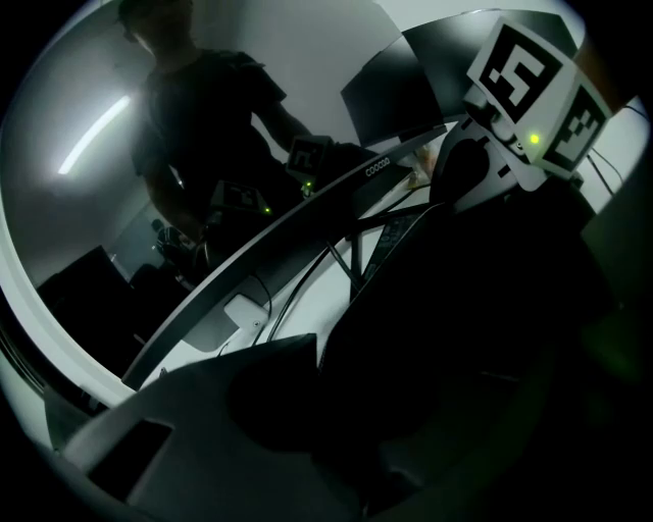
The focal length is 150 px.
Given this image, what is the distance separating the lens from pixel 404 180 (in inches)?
14.00

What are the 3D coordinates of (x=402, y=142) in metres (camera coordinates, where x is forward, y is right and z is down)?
(0.158, 0.096, -0.155)

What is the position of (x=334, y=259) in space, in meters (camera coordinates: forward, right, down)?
(0.242, 0.009, -0.003)

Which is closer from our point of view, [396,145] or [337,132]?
[337,132]

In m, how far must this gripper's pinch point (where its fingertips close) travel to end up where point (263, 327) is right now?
0.144

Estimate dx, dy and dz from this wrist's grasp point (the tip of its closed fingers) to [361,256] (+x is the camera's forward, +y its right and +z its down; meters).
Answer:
(0.097, 0.038, -0.060)

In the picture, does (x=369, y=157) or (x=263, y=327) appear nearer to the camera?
(x=369, y=157)

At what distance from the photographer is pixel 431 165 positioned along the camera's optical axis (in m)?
0.283

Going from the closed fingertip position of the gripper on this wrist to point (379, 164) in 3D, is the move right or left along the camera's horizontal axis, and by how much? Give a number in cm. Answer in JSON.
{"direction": "right", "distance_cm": 4.5}

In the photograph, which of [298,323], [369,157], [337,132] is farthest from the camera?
[298,323]

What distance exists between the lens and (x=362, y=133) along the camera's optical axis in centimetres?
12.3

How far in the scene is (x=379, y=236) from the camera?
8.74 inches

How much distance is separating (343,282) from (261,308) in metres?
0.119

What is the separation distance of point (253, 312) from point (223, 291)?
0.112 m

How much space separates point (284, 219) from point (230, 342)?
22.0 centimetres

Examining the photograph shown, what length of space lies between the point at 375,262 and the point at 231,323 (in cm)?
20.8

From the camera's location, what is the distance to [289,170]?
0.101 metres

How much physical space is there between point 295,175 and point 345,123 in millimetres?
73

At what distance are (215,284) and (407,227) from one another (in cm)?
21.0

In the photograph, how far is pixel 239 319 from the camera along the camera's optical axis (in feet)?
0.577

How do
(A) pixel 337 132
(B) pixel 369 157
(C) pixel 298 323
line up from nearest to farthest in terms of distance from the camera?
(A) pixel 337 132 < (B) pixel 369 157 < (C) pixel 298 323

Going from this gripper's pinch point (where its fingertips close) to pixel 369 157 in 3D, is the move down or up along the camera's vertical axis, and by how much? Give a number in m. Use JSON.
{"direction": "up", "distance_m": 0.160}

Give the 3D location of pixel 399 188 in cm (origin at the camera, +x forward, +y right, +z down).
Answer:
(34.4, 17.8, -18.5)

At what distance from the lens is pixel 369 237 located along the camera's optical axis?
230 millimetres

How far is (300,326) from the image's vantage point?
182mm

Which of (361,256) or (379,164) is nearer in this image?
(379,164)

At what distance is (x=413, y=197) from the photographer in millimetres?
287
